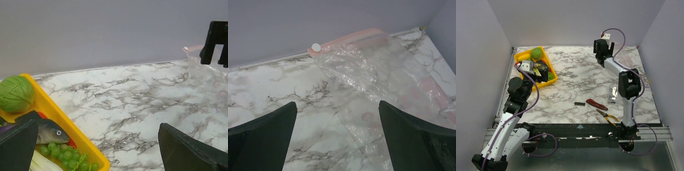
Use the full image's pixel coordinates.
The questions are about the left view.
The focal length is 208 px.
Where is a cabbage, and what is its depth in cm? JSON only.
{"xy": [15, 93], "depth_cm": 50.4}
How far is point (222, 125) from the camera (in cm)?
59.8
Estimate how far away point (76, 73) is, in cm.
71.1
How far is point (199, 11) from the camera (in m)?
0.692
